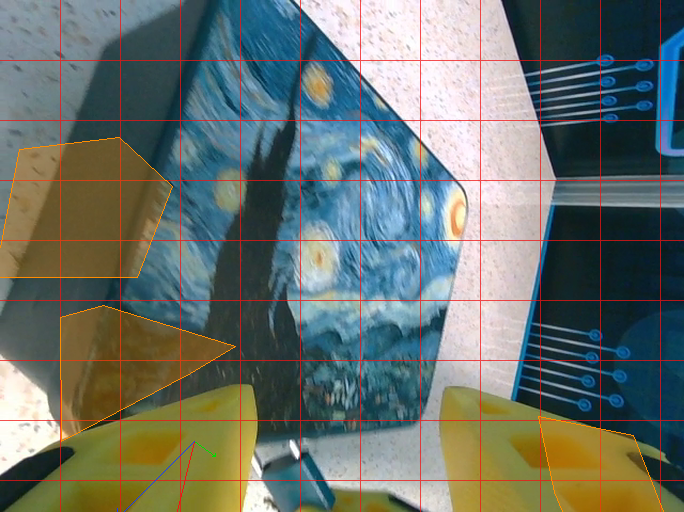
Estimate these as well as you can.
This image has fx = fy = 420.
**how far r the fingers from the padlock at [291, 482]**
9.7 cm

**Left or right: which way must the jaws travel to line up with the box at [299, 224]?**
Left

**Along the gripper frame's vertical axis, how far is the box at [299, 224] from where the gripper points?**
Up by 2.3 cm

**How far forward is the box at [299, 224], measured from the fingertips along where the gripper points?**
5.1 cm

